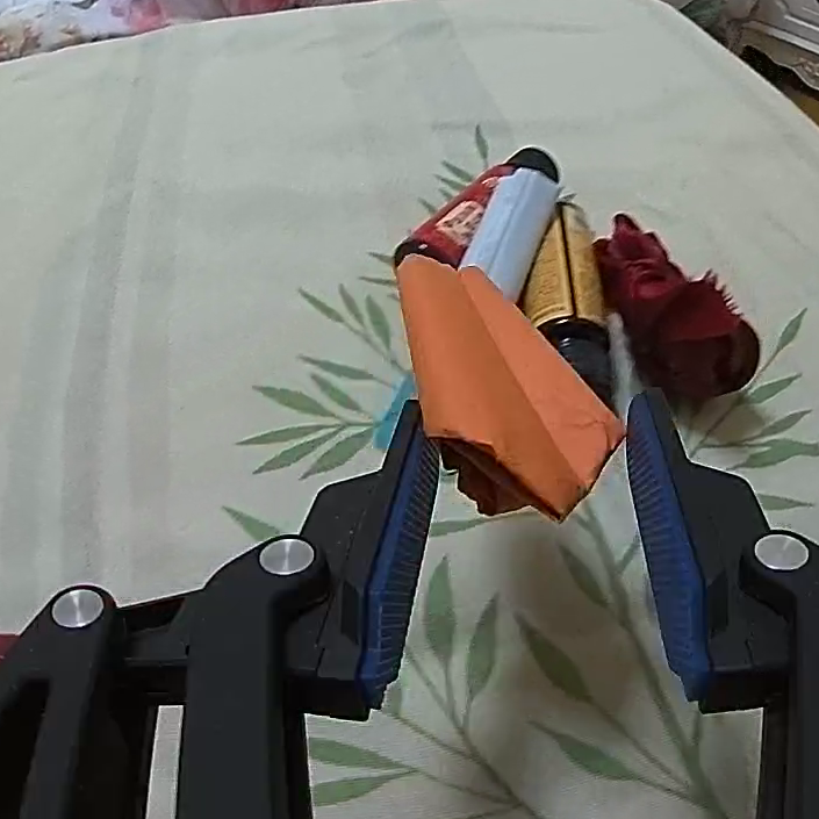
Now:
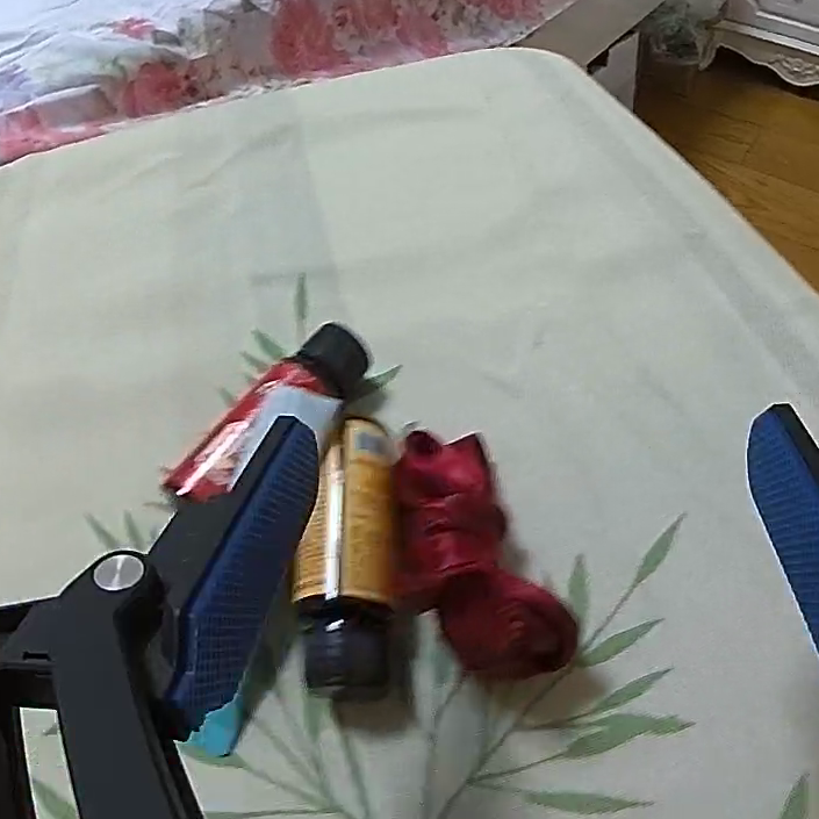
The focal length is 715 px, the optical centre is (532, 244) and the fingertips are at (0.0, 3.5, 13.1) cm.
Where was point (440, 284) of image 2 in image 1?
[599, 141]
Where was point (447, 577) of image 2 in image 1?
[675, 294]
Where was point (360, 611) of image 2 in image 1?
[585, 333]
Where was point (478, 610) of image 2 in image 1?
[701, 317]
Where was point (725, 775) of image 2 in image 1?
out of view
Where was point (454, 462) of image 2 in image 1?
[649, 241]
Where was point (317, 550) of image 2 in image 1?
[551, 287]
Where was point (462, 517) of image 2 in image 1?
[664, 271]
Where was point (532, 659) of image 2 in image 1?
[723, 376]
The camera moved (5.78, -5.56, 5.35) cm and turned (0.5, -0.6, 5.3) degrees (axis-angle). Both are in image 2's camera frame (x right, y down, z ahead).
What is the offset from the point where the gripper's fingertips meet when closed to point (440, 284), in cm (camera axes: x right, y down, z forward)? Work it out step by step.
Match in image 1: (599, 141)
Lens distortion: small
Without the rotation = (599, 141) rotated by (-0.5, 0.6, -5.3) degrees = (597, 141)
Disparity in x = 597 − 440 = 157 px
Pixels from centre = 597 − 532 = 65 px
Depth = (focal length × move right − pixels from centre × move ahead) / disparity = (715 × 5.78 − 65 × 5.35) / 157 = (4132.7 − 347.75) / 157 = 3784.95 / 157 = 24.1 cm
Right of the camera = (x − centre x) × depth / focal length = (440 − 532) × 24.1 / 715 = -3.1 cm
Down from the camera = (y − centre y) × depth / focal length = (284 − 244) × 24.1 / 715 = 1.3 cm
From the fingertips = (right, down, depth) − fingertips = (-3.1, 1.3, 24.1) − (0.0, 3.5, 13.1) = (-3.1, -2.2, 11.0) cm
Would the fingertips close on that exact spot? no
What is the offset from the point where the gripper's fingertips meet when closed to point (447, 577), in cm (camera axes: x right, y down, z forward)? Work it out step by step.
Match in image 1: (675, 294)
Lens distortion: too large to triangulate
Estimated depth ≈ 13.2 cm
Right of the camera ≈ -1.7 cm
Down from the camera ≈ 6.7 cm
From the fingertips = (right, down, depth) − fingertips = (-1.7, 6.7, 13.2) − (0.0, 3.5, 13.1) = (-1.7, 3.2, 0.1) cm
Would the fingertips close on that exact spot? no
